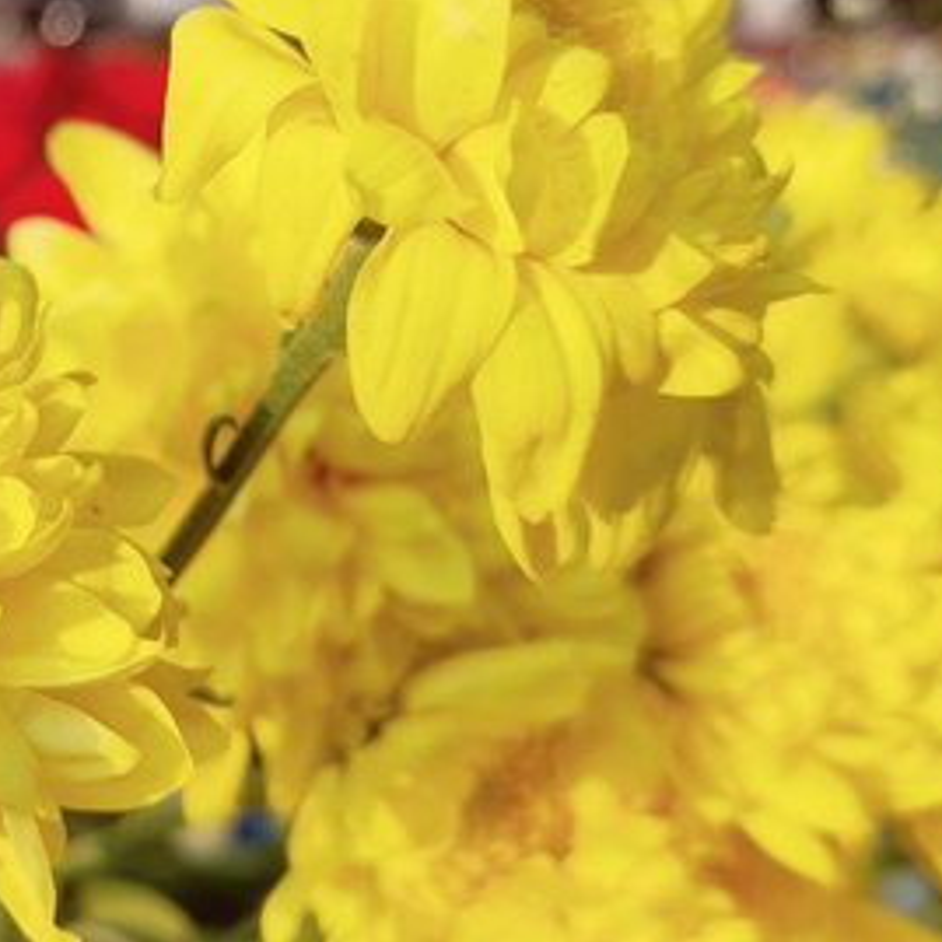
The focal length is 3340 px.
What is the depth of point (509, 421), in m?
0.26
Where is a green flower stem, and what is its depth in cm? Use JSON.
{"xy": [274, 400], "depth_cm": 28.1}
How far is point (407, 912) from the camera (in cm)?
31.1
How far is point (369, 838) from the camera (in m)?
0.31
